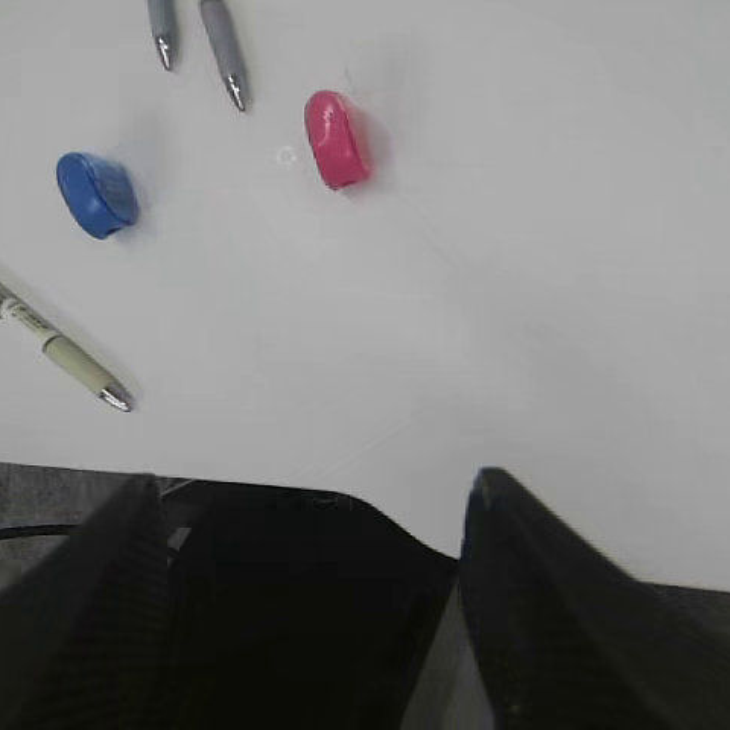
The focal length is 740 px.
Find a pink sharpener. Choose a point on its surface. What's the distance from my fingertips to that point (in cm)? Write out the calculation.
Where the fingertips would meet: pixel (308, 492), depth ≈ 12.1 cm
Pink sharpener: pixel (336, 139), depth ≈ 30.7 cm
Ahead = object depth - fingertip depth = 30.7 - 12.1 = 18.6 cm
Right of the fingertips ≈ 1.0 cm
Down from the fingertips ≈ -10.7 cm
Distance = √(ahead² + right² + down²) = √(18.6² + 1.0² + (-10.7)²) = 21.5 cm
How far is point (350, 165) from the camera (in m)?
0.313
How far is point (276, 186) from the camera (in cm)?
35.2
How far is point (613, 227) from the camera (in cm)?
30.8
